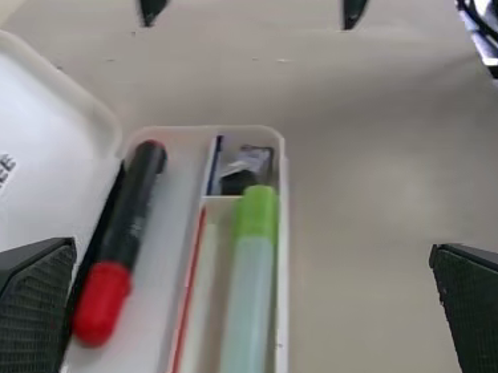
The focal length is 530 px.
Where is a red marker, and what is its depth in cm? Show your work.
Pixel: (106, 288)
Edges: (104, 237), (138, 250)
Size in pixels = sqrt((138 - 104)**2 + (250 - 237)**2) = 36 px
Actual size ~ 1.6 cm
Distance from the camera = focal length * actual size / size in pixels = 530 * 1.6 / 36 = 23.6 cm
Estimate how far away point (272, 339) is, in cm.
19.4
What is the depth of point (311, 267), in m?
0.238
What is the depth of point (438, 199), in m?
0.263
